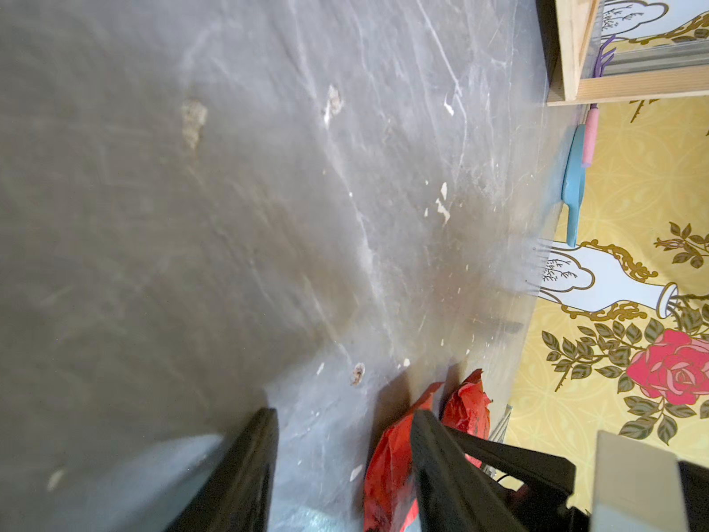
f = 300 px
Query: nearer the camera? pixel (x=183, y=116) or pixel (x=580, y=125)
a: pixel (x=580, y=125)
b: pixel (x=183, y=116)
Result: b: pixel (x=183, y=116)
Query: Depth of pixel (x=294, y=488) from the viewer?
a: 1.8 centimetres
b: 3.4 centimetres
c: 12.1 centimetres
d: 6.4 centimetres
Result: c: 12.1 centimetres
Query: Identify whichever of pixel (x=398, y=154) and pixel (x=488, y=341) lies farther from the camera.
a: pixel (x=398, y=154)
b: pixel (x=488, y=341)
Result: b: pixel (x=488, y=341)
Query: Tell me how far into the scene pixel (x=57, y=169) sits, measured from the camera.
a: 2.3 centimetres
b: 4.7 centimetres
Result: b: 4.7 centimetres
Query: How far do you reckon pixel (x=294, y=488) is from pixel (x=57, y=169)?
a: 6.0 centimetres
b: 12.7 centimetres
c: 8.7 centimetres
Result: b: 12.7 centimetres
